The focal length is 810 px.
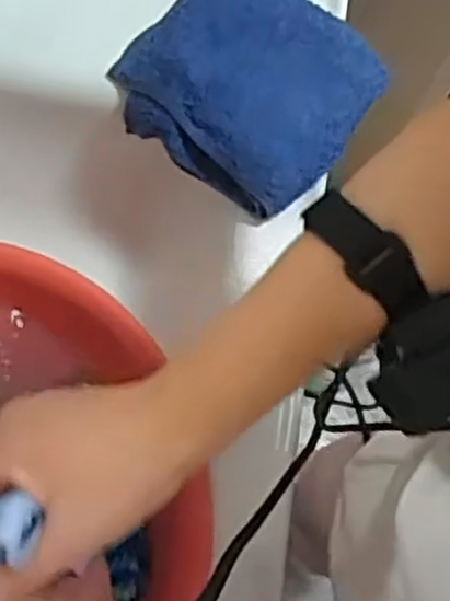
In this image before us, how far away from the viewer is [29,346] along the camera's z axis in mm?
615

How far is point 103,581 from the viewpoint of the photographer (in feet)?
1.337

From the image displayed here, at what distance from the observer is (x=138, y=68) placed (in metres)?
0.626

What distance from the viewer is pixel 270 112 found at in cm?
62.3

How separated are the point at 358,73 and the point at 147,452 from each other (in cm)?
39.2

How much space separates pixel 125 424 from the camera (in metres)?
0.361

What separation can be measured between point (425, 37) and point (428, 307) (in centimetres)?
59.7

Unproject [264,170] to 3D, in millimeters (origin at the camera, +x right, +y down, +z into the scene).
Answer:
(29, -98, 608)

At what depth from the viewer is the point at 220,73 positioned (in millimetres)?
625

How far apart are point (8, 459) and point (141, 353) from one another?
0.226 m

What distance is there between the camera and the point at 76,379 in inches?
24.07

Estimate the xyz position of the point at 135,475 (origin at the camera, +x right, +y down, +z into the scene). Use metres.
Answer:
(-0.039, 0.072, 0.354)

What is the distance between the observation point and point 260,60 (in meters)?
0.636

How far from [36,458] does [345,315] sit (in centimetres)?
14.8

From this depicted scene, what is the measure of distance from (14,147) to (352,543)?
0.419 meters

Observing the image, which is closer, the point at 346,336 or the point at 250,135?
the point at 346,336

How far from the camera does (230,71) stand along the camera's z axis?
0.628m

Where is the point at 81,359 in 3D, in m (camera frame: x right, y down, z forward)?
(-0.108, 0.044, 0.613)

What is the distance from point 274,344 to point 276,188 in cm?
24.6
